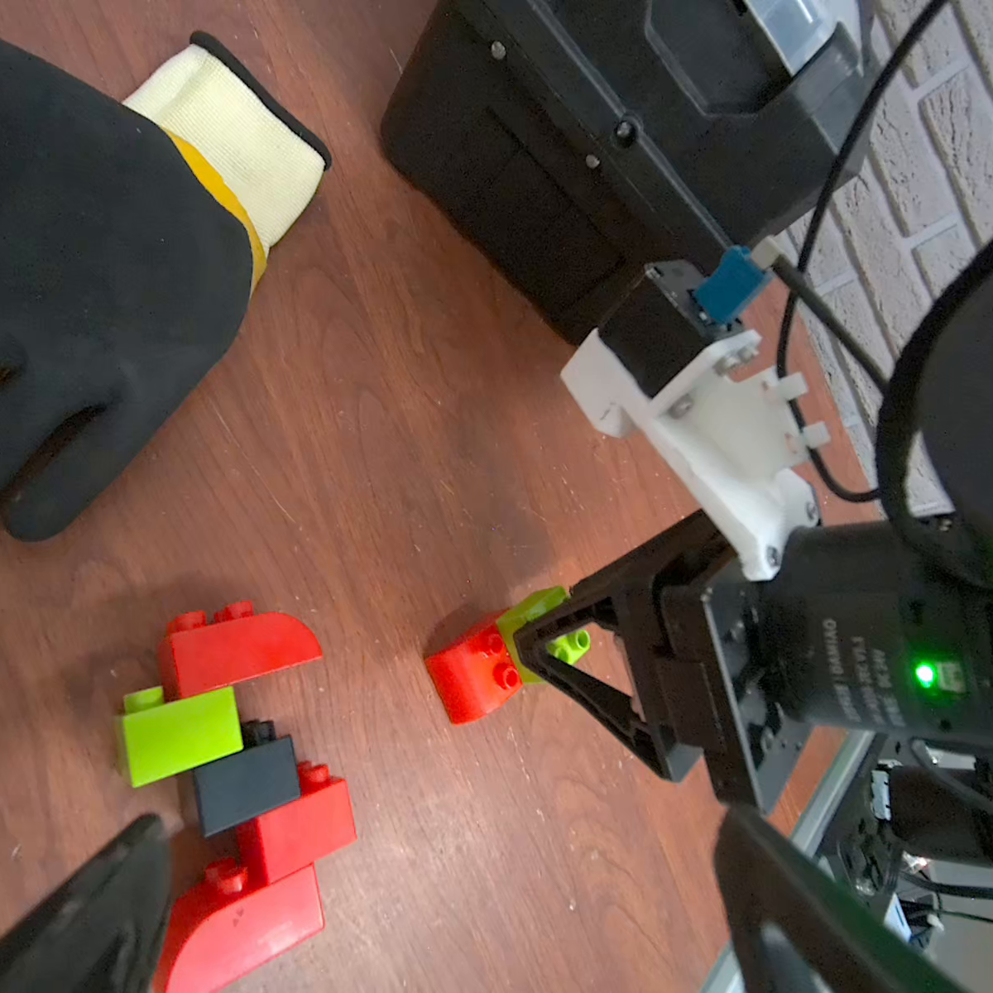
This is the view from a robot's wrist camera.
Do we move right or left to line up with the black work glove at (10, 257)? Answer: left
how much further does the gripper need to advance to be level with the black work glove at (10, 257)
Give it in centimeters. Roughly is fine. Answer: 14
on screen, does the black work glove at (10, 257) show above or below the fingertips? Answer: above
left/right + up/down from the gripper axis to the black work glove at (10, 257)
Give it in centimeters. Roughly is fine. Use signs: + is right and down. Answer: -15, -7
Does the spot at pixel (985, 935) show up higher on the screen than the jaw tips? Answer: no
